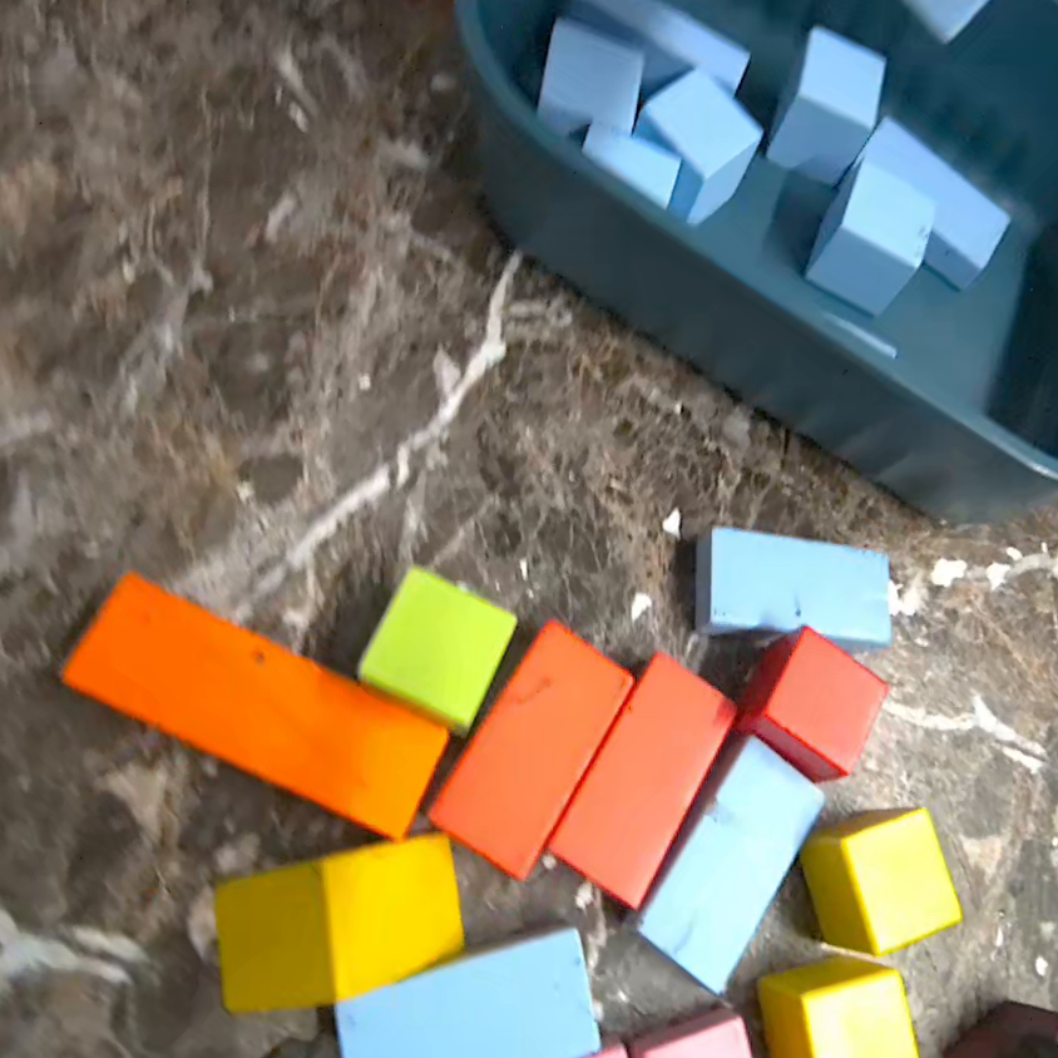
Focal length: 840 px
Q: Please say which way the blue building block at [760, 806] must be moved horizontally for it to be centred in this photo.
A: Left
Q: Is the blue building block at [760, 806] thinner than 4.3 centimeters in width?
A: Yep
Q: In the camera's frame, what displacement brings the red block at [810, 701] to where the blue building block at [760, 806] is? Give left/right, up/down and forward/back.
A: Left 1.3 centimeters, down 2.8 centimeters, forward 0.3 centimeters
